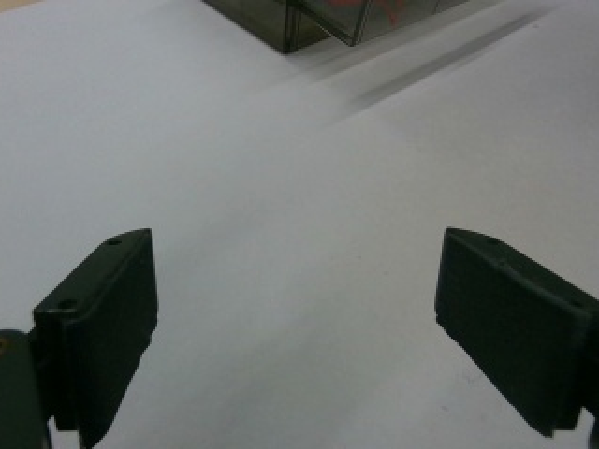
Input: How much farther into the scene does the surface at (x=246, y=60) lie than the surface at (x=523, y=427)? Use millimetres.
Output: 136 millimetres
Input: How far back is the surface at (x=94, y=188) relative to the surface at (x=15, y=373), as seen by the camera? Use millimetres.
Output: 156 millimetres
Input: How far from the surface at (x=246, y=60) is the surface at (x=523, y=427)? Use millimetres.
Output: 270 millimetres
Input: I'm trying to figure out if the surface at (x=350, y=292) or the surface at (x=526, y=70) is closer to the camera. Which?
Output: The surface at (x=350, y=292)
